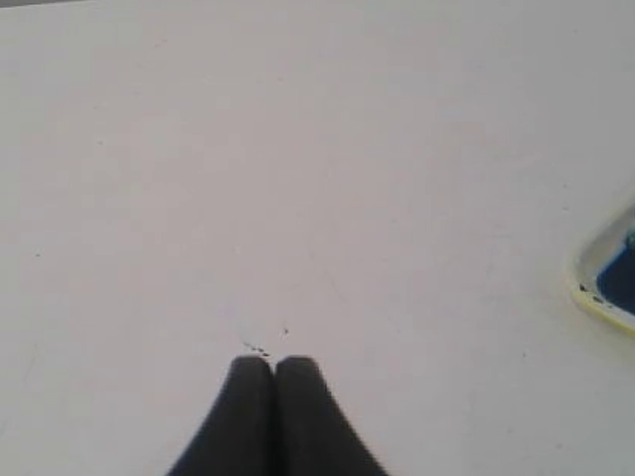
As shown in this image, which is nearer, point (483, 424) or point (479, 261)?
point (483, 424)

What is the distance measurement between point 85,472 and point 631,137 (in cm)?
34.8

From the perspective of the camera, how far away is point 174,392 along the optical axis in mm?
323

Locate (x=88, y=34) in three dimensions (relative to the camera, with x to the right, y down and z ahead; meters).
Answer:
(-0.201, -0.179, 0.647)

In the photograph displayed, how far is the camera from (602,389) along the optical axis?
31.3cm

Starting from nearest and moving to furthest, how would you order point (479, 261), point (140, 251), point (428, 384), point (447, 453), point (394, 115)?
point (447, 453) → point (428, 384) → point (479, 261) → point (140, 251) → point (394, 115)

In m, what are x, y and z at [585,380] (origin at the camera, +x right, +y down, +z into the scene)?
(0.107, 0.057, 0.317)

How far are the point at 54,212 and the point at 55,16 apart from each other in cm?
33.0

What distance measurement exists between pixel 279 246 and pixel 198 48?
0.27 meters

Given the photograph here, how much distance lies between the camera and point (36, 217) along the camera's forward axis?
0.43 m

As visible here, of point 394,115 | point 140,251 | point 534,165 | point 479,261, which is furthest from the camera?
point 394,115

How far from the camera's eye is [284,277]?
1.233 ft

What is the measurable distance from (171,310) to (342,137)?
0.17 m

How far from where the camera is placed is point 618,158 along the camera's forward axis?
437mm

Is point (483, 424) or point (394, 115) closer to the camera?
point (483, 424)

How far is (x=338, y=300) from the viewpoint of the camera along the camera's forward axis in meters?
0.36

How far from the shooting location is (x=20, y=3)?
77.3 cm

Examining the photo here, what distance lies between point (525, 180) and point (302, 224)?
126 millimetres

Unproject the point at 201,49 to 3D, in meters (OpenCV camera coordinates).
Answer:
(-0.093, -0.152, 0.601)

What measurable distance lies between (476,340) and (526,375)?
2.6 cm

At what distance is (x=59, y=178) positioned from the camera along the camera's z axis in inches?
18.24

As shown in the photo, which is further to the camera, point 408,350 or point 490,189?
point 490,189

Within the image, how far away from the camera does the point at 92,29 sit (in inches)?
25.69
